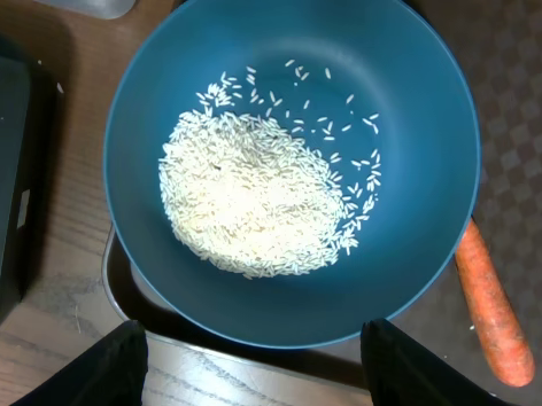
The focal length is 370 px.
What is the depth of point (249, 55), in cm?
22.7
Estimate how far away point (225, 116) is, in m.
0.23
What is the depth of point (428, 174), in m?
0.23
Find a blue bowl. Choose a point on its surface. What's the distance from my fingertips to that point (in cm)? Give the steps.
Where the fingertips would meet: pixel (251, 339), depth ≈ 9.5 cm
Blue bowl: pixel (363, 38), depth ≈ 21.3 cm
Ahead = object depth - fingertip depth = 21.3 - 9.5 = 11.8 cm
Right of the fingertips ≈ 6.3 cm
Down from the fingertips ≈ -13.1 cm
Total distance = sqrt(ahead^2 + right^2 + down^2) = sqrt(11.8^2 + 6.3^2 + (-13.1)^2) = 18.7 cm
